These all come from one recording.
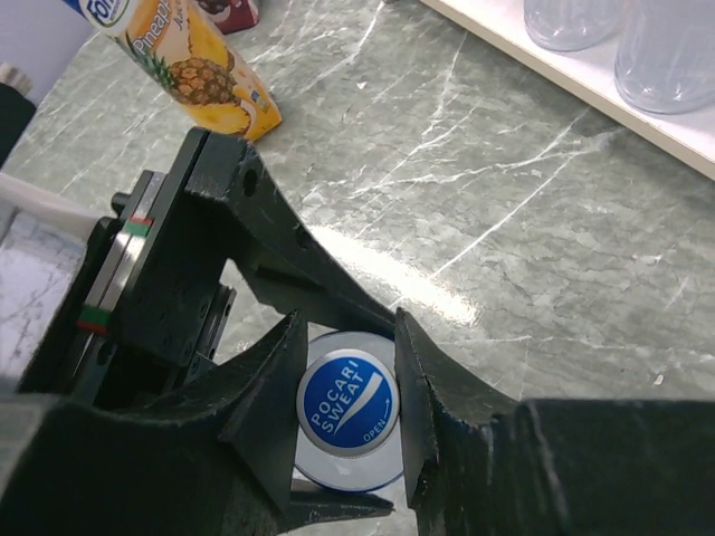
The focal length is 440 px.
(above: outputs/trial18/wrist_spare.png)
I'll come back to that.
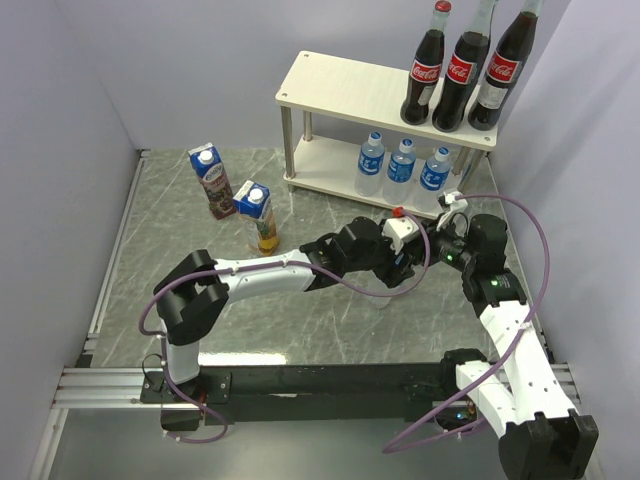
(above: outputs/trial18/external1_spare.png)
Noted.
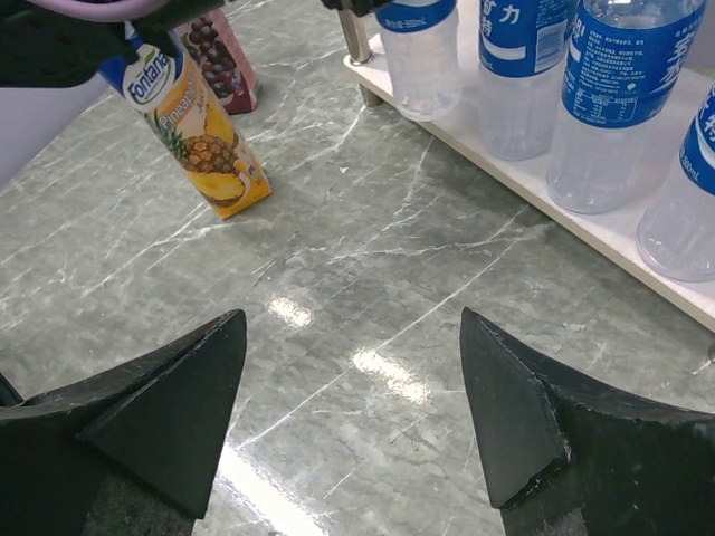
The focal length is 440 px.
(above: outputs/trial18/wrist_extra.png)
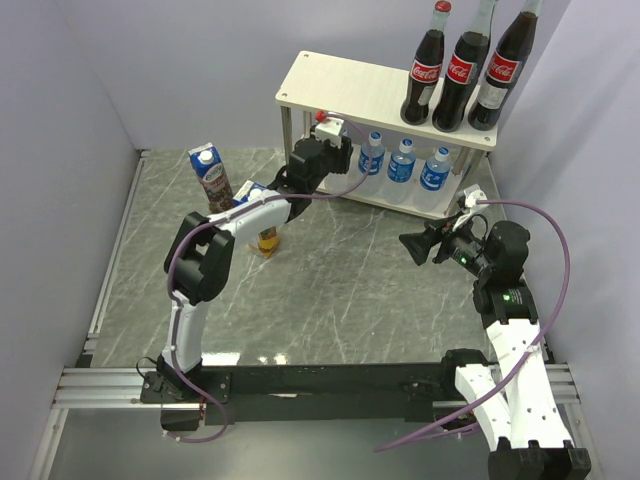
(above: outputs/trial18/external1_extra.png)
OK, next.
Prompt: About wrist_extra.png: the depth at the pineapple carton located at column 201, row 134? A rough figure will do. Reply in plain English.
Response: The camera sees the pineapple carton located at column 201, row 134 at a depth of 432 mm.

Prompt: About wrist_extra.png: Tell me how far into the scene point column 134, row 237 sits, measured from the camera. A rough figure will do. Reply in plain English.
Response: Along the camera's viewing axis, point column 134, row 237 is 557 mm out.

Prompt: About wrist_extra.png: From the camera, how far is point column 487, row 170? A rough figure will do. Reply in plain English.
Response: The distance between the lens and point column 487, row 170 is 417 mm.

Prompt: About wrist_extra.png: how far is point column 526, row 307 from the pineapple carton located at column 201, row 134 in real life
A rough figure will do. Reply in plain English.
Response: A straight line from the pineapple carton located at column 201, row 134 to point column 526, row 307 would be 353 mm long.

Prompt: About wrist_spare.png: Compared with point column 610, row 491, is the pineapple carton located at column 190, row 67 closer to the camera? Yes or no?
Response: No

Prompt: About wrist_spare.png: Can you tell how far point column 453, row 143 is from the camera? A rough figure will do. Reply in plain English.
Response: Seen from the camera, point column 453, row 143 lies at a depth of 393 mm.

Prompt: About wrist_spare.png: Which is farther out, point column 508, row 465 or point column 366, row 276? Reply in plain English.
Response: Checking point column 508, row 465 against point column 366, row 276, the farther from the camera turns out to be point column 366, row 276.

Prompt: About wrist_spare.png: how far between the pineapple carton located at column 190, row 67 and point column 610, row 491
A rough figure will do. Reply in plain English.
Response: Straight-line distance, the pineapple carton located at column 190, row 67 to point column 610, row 491: 424 mm.

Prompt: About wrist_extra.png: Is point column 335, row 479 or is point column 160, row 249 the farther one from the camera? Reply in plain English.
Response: Of point column 335, row 479 and point column 160, row 249, the one with the larger depth is point column 160, row 249.

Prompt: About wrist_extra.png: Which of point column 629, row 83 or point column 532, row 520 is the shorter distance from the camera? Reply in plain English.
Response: Between point column 532, row 520 and point column 629, row 83, the nearer to the camera turns out to be point column 532, row 520.

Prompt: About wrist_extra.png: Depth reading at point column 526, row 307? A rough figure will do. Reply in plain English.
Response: The camera sees point column 526, row 307 at a depth of 399 mm.

